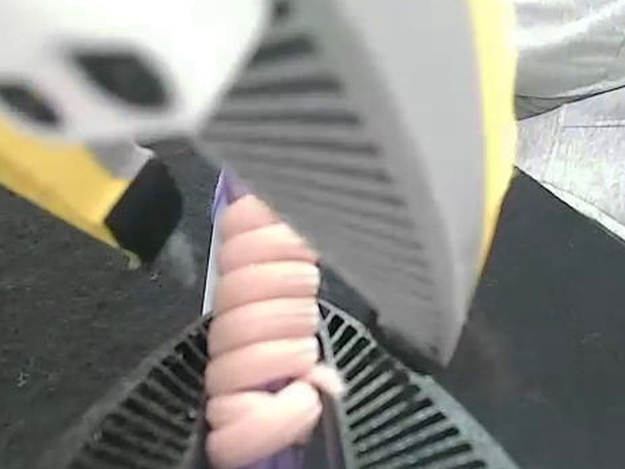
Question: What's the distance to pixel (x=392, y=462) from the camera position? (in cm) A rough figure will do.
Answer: Its depth is about 9 centimetres.

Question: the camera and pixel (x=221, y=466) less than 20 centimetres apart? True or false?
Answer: true

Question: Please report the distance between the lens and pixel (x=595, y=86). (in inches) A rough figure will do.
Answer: Somewhere near 21 inches.

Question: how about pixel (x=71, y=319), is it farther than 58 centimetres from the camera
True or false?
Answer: false

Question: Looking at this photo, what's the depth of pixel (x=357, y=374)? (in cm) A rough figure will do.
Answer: Depth: 11 centimetres.

